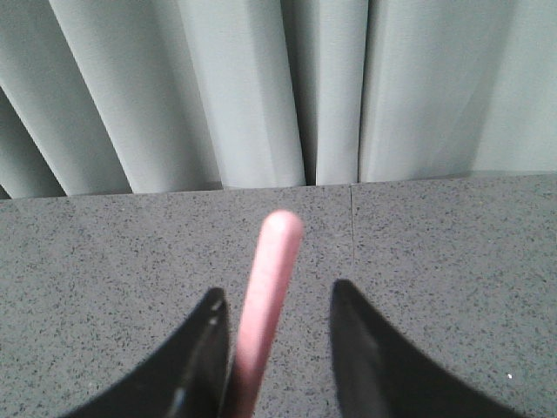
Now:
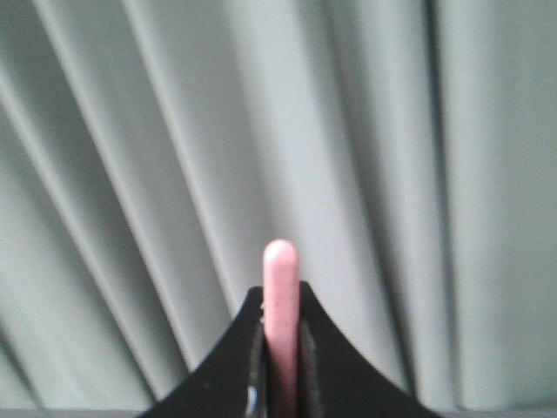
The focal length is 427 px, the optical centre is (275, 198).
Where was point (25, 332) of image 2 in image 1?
out of view
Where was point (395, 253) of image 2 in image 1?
out of view
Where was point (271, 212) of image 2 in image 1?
out of view
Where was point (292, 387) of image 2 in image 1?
on the gripper
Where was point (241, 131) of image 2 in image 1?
out of view
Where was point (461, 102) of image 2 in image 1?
out of view
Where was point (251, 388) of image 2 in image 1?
on the gripper
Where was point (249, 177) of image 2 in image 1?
out of view
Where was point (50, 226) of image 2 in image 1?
out of view
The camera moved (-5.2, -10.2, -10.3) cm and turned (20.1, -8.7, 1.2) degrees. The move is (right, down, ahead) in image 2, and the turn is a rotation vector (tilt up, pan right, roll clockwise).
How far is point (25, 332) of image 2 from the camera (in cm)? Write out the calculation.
Same point in image 1: out of view, so can't triangulate
Depth ≈ 60.3 cm
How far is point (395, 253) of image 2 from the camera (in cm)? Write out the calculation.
Same point in image 1: out of view, so can't triangulate
Depth ≈ 45.4 cm
